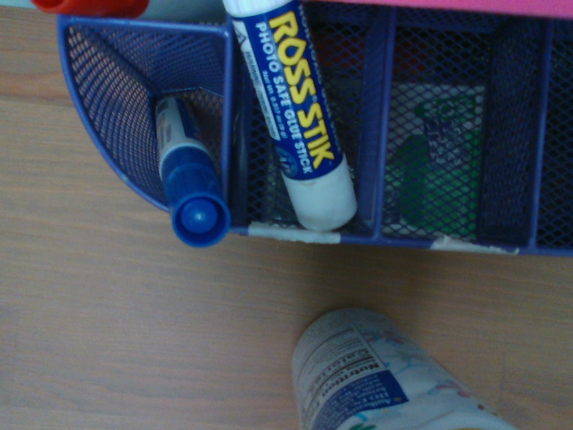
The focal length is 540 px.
From this vantage point, how far off is the can at (385, 375)? Report lengths in millimetres. Around 161 millimeters.
Using depth, how far is the glue stick at (295, 116) from the can at (385, 375)? Report lengths in millimetres. Around 80 millimeters.
Range to the glue stick at (295, 116)? Report lengths in millimetres. Around 152 millimeters.
I need the actual distance from the spot at (7, 36) to the spot at (73, 34), not the on-screen one. Report lengths in millimetres. Around 124 millimeters.
